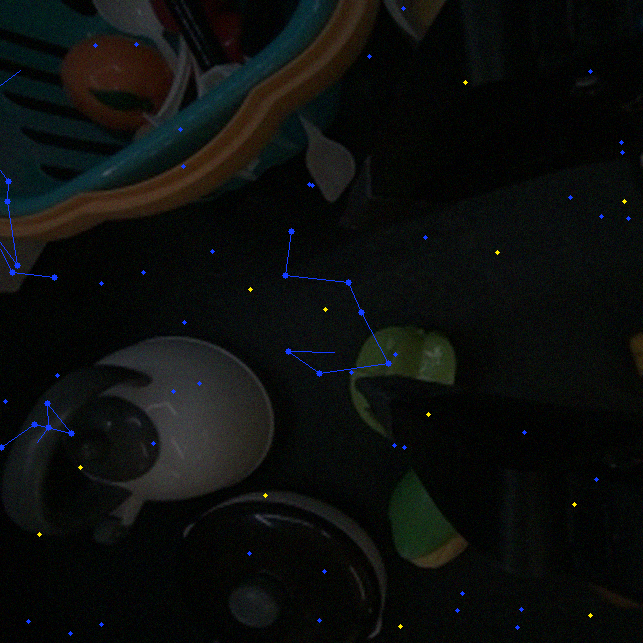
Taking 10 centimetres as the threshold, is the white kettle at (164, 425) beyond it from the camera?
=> Yes
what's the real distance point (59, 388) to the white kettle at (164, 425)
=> I get 5.5 centimetres.
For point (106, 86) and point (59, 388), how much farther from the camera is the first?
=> 3.7 centimetres, approximately.
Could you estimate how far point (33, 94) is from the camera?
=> I'd say 27.0 centimetres.
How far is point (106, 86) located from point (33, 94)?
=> Approximately 4.3 centimetres.
